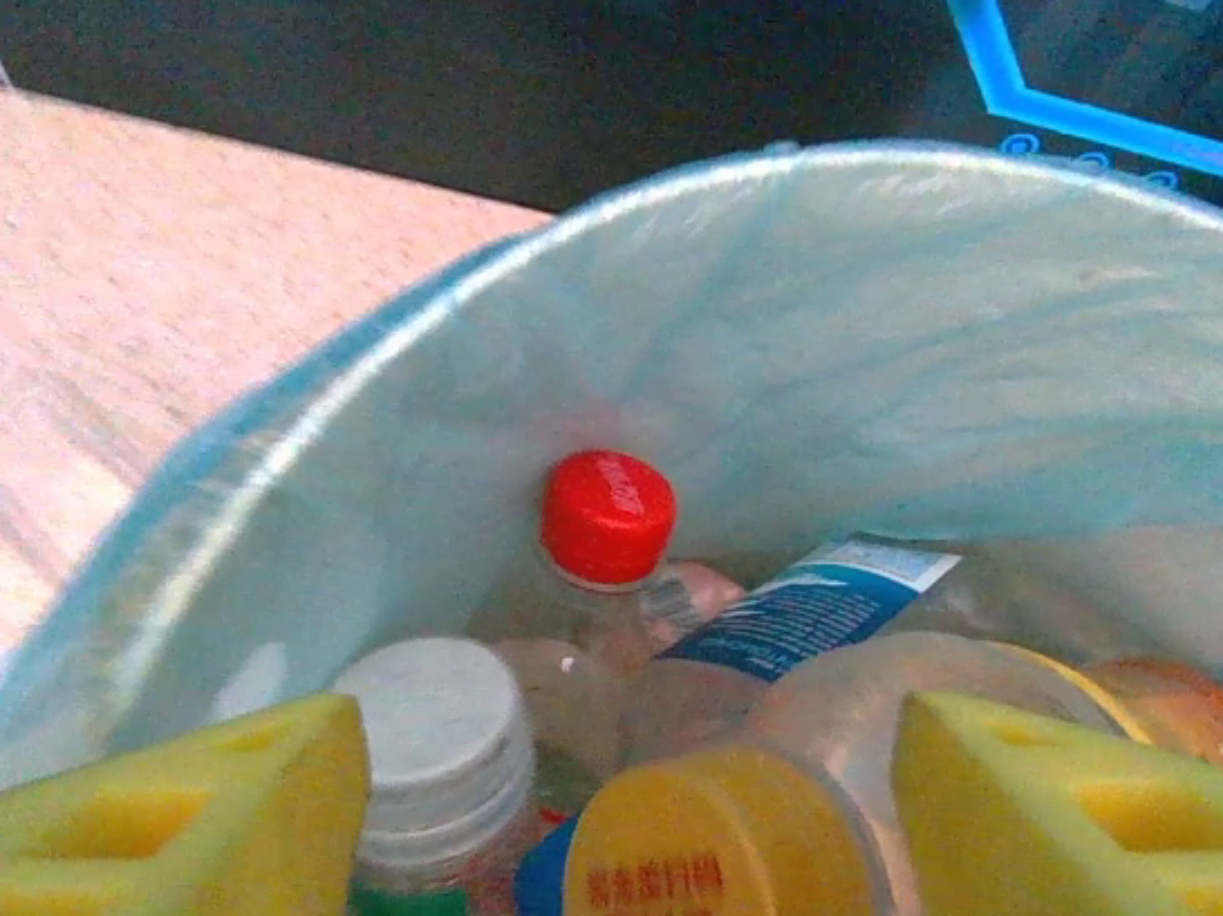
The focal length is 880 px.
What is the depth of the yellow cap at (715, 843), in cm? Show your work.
True size ≈ 3.1 cm
Edges: (572, 843), (859, 843)
Apparent size = 859 - 572 = 287 px
Distance = focal length * true size / apparent size = 880 * 3.1 / 287 = 9.5 cm
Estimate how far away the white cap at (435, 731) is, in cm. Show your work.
True size ≈ 3.9 cm
Edges: (420, 640), (456, 857)
Apparent size = sqrt((456 - 420)^2 + (857 - 640)^2) = 220 px
Distance = focal length * true size / apparent size = 880 * 3.9 / 220 = 15.6 cm
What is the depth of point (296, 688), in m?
0.14
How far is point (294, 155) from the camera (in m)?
0.49
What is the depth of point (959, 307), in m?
0.19
